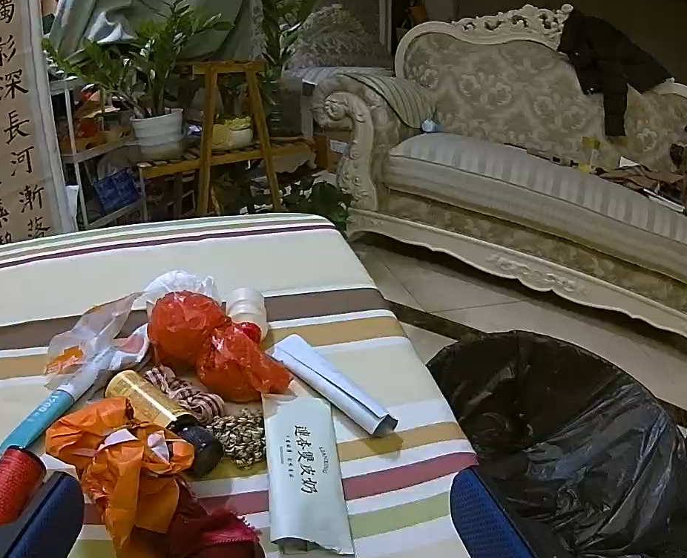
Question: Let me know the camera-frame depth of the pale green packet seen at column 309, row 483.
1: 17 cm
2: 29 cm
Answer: 1

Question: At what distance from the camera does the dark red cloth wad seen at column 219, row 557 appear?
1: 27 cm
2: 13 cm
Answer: 2

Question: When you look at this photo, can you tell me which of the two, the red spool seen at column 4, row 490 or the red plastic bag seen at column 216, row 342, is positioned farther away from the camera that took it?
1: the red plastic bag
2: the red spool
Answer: 1

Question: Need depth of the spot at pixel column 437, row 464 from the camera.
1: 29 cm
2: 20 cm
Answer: 2

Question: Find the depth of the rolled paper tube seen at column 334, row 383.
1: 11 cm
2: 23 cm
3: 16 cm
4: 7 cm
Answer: 2

